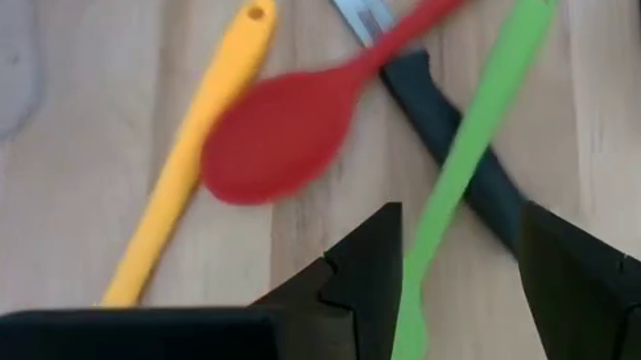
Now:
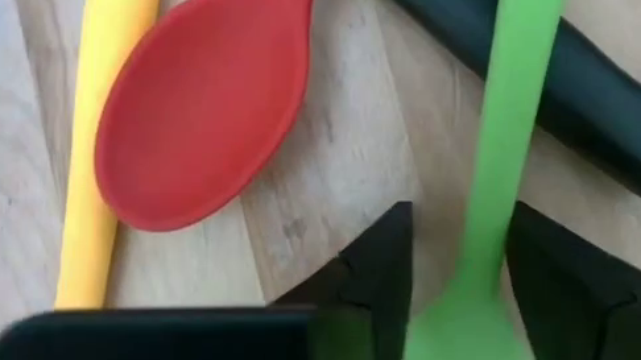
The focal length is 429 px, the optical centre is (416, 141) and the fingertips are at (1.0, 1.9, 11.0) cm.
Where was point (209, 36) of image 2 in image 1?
[289, 98]
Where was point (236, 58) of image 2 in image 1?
[301, 115]
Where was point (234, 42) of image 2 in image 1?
[302, 105]
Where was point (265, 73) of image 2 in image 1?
[317, 128]
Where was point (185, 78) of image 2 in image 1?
[268, 118]
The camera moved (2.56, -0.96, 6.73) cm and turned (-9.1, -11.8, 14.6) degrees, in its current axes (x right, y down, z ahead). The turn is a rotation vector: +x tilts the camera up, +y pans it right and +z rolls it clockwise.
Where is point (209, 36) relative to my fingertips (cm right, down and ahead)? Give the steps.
Same point in image 1: (289, 98)
Lens distortion: small
With the camera's turn undone = (289, 98) rotated by (9.1, 11.8, -14.6) degrees = (363, 53)
Parallax in x = 363 - 209 = 154 px
Pixels from centre = 363 - 416 = -53 px
Depth = (focal length × move right - pixels from centre × move ahead) / parallax = (429 × 2.56 - (-53) × 6.73) / 154 = (1098.24 - (-356.69)) / 154 = 1454.93 / 154 = 9.4 cm
Right of the camera = (x - centre x) × depth / focal length = (209 - 416) × 9.4 / 429 = -4.5 cm
Down from the camera = (y - centre y) × depth / focal length = (36 - 141) × 9.4 / 429 = -2.3 cm
From the fingertips = (right, down, depth) - fingertips = (-4.5, -2.3, 9.4) - (1.0, 1.9, 11.0) = (-5.5, -4.2, -1.6) cm
Between the fingers? no
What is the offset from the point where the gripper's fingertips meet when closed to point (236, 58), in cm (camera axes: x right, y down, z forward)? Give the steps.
Same point in image 1: (301, 115)
Lens distortion: small
With the camera's turn undone = (301, 115) rotated by (9.1, 11.8, -14.6) degrees = (379, 67)
Parallax in x = 379 - 236 = 143 px
Pixels from centre = 379 - 416 = -37 px
Depth = (focal length × move right - pixels from centre × move ahead) / parallax = (429 × 2.56 - (-37) × 6.73) / 143 = (1098.24 - (-249.01)) / 143 = 1347.25 / 143 = 9.4 cm
Right of the camera = (x - centre x) × depth / focal length = (236 - 416) × 9.4 / 429 = -3.9 cm
Down from the camera = (y - centre y) × depth / focal length = (58 - 141) × 9.4 / 429 = -1.8 cm
From the fingertips = (right, down, depth) - fingertips = (-3.9, -1.8, 9.4) - (1.0, 1.9, 11.0) = (-4.9, -3.7, -1.6) cm
Between the fingers? no
